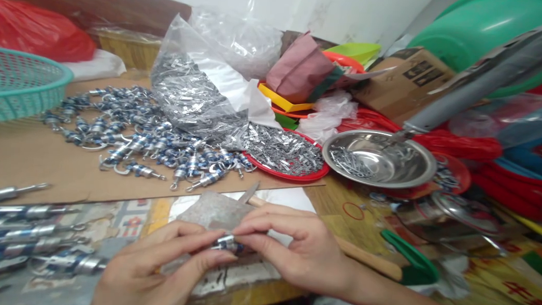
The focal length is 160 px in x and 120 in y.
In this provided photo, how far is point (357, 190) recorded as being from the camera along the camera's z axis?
1.360ft

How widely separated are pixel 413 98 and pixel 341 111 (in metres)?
0.15

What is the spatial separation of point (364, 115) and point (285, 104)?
24.2cm

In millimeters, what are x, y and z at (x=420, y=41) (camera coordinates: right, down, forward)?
(373, -375, 440)

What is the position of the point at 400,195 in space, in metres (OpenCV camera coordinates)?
(0.284, 0.124, 0.414)

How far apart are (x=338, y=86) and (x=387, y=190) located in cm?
37.3

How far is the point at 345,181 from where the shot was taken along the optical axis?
0.42m

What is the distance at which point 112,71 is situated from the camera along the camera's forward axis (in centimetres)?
44.2

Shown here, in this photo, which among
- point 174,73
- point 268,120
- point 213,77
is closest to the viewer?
point 174,73

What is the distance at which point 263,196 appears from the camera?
1.031ft

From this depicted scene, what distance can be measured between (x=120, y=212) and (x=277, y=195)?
248mm

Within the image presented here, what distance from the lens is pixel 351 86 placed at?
489 millimetres

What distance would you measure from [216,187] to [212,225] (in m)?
0.10

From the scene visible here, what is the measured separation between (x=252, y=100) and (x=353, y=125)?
1.072 feet

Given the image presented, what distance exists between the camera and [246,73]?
483 mm

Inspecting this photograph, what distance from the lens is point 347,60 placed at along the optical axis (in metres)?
0.43

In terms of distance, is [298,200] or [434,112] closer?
[434,112]

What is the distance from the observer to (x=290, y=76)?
40.7 cm

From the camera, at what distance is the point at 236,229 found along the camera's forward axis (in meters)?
0.16

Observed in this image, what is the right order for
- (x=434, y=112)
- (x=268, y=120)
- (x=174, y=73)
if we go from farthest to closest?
(x=268, y=120) > (x=174, y=73) > (x=434, y=112)

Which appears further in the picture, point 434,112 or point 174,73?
point 174,73

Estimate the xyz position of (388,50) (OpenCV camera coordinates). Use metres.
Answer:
(0.444, -0.522, 0.656)
